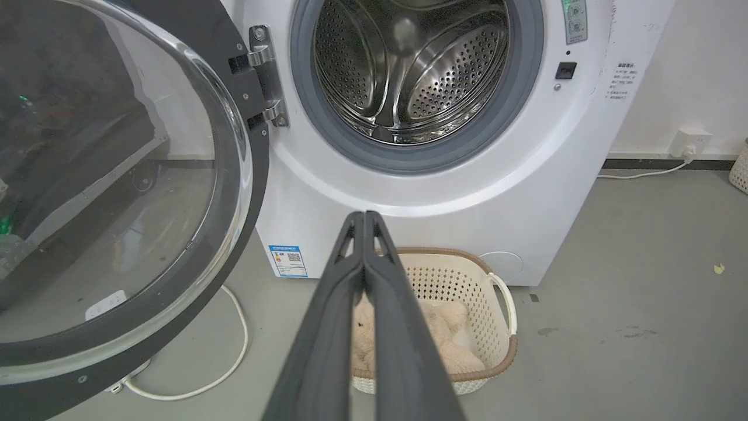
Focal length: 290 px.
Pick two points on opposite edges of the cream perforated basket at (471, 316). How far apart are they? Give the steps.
Physical size ≈ 23.7 cm
Endpoints: (444, 249), (496, 375)
Size in the image = sqrt((496 - 444)^2 + (375 - 249)^2) = 136 px
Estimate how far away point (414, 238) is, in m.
0.570
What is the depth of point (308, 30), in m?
0.374
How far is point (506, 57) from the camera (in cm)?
38.7
